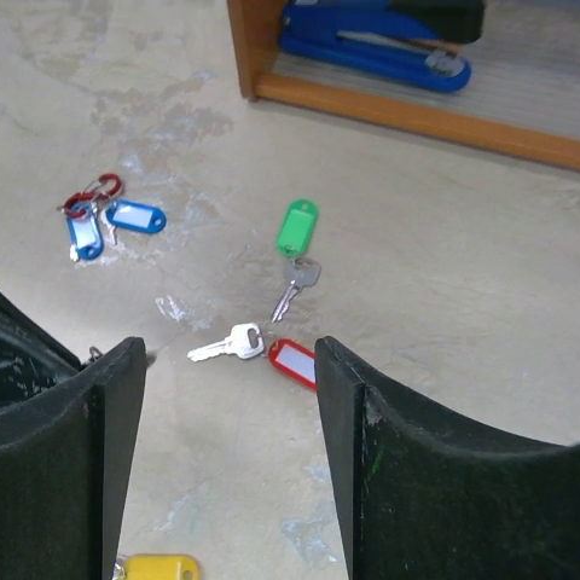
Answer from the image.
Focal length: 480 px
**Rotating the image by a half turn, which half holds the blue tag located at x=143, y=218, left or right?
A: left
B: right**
B

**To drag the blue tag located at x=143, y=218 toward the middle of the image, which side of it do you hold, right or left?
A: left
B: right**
B

